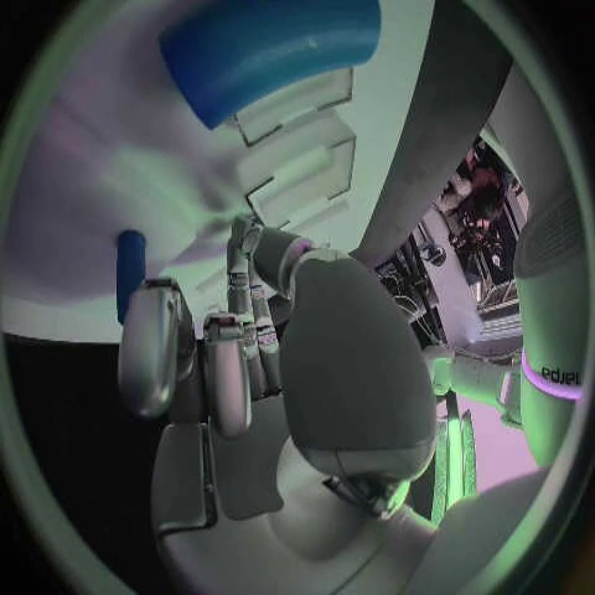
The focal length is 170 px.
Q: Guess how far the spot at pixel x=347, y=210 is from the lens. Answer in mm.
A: 168 mm
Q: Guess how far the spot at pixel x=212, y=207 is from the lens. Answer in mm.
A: 90 mm
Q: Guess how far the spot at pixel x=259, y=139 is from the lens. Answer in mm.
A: 64 mm
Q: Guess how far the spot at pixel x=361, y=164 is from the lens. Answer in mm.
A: 115 mm
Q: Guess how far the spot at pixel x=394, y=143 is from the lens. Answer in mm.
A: 105 mm
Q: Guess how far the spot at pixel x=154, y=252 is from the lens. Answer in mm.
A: 85 mm
